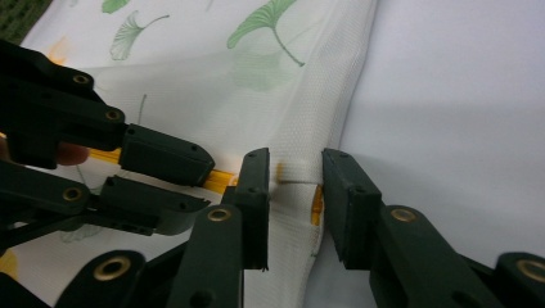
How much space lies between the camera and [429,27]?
0.410 ft

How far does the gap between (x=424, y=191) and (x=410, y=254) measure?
0.055 meters

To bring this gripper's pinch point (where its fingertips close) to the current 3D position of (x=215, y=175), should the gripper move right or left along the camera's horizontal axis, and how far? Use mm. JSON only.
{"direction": "left", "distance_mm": 37}

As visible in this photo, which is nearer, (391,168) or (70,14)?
(391,168)

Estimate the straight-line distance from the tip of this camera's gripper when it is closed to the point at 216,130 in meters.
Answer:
0.059

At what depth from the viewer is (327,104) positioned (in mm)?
102

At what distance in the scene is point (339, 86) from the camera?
0.356 feet

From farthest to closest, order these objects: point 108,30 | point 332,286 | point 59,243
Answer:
point 108,30 > point 59,243 > point 332,286

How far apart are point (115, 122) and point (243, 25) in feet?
0.347

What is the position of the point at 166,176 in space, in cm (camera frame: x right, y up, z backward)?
(-5.0, -1.1, -13.3)

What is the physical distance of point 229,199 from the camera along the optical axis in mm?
76

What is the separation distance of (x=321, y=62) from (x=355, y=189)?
68 millimetres

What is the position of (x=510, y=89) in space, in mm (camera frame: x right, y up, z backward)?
(88, 24, -102)

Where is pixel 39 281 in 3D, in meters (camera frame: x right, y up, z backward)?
(-0.138, -0.076, -0.164)

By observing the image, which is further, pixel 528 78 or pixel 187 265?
pixel 528 78

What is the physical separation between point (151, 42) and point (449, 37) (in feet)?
0.680

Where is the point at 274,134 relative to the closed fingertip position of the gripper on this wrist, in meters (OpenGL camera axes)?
(-0.008, 0.015, -0.003)

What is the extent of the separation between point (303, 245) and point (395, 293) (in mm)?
33

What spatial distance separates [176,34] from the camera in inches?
8.42

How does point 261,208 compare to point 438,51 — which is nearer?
point 261,208

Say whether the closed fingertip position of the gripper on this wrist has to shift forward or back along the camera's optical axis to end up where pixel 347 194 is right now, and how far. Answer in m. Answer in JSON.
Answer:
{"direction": "back", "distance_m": 0.041}

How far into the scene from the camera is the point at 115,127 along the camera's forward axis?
0.383ft

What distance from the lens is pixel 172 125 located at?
0.168 meters

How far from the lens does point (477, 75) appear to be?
0.109 m

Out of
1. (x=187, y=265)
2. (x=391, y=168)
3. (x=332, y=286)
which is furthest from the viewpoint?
(x=391, y=168)

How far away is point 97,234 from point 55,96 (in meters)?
0.086

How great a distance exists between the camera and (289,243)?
9.3 cm
